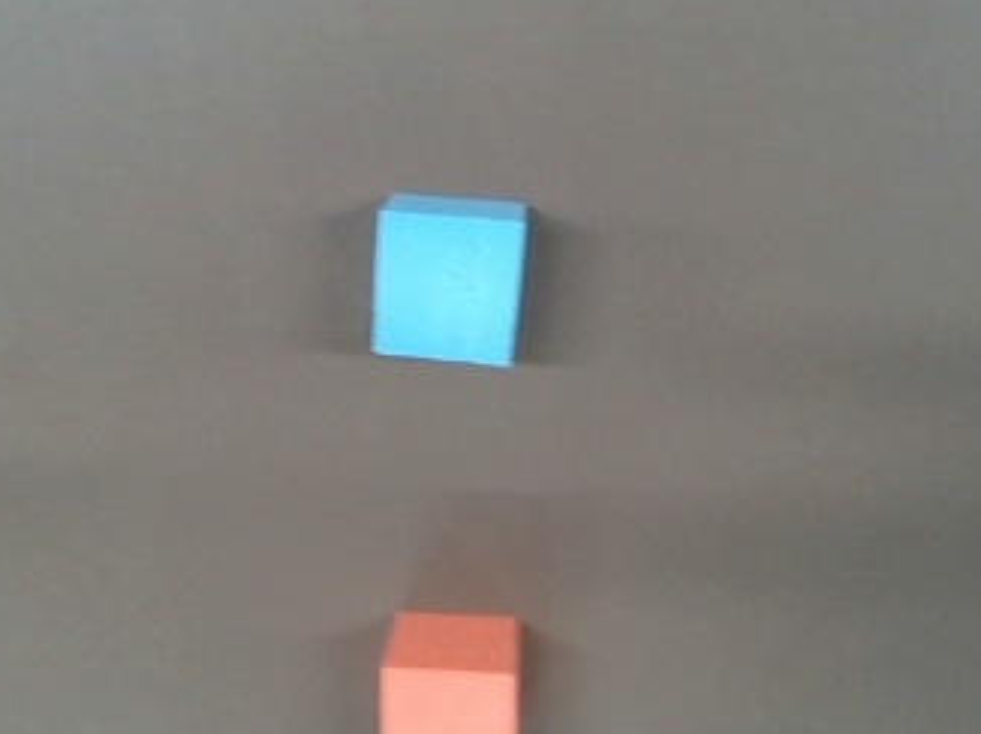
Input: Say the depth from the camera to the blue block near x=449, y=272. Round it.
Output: 48 cm, roughly.
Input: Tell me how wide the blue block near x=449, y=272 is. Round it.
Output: 6 cm, roughly.
